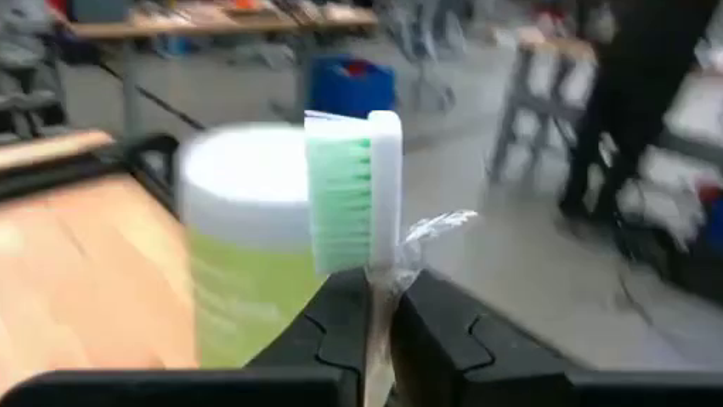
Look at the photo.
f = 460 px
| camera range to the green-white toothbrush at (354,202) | 9.2 cm |
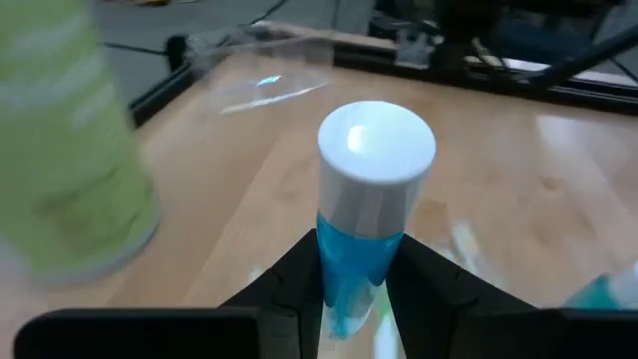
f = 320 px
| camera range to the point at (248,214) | 28.1 cm |
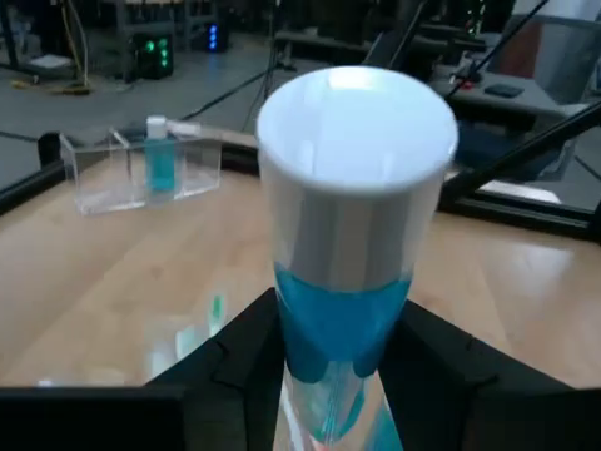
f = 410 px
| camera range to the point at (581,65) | 207.6 cm |
